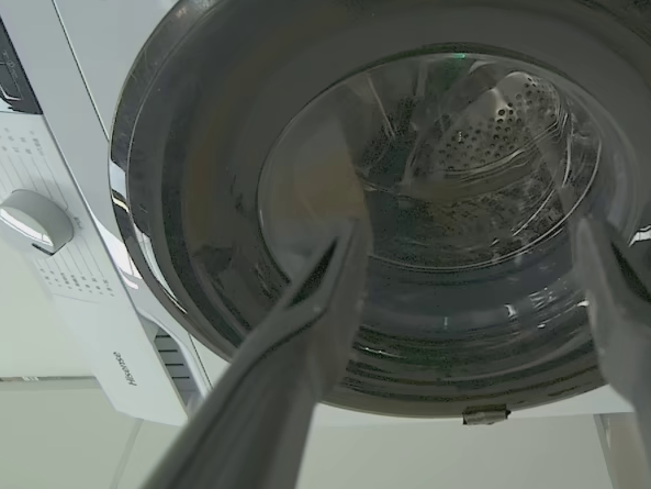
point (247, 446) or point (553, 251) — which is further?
point (553, 251)

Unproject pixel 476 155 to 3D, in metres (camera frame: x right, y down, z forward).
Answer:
(0.127, -0.076, 0.452)

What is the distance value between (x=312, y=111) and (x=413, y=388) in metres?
0.303

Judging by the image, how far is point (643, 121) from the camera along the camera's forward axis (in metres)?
0.328

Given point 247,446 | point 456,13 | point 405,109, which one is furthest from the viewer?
point 405,109

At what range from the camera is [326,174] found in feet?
1.482

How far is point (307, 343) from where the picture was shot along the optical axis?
9.3cm

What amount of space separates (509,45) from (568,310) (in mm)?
289

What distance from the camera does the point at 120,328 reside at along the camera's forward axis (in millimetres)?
582

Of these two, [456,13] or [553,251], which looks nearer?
[456,13]

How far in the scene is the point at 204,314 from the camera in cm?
49.2

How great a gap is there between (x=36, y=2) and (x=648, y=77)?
392mm

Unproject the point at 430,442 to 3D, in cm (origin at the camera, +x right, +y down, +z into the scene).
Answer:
(23.3, 44.2, 123.0)

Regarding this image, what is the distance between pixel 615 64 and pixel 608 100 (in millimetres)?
30

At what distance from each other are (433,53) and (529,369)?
1.127ft

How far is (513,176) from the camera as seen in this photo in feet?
1.510

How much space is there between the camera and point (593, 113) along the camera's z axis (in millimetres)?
355

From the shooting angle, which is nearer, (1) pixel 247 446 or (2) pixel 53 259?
(1) pixel 247 446

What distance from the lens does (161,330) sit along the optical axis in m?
0.572

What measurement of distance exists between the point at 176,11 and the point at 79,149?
0.533ft

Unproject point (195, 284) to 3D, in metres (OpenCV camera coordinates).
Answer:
(-0.098, 0.030, 0.467)

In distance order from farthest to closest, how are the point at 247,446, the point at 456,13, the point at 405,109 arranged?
the point at 405,109 > the point at 456,13 > the point at 247,446

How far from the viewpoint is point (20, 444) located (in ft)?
4.543
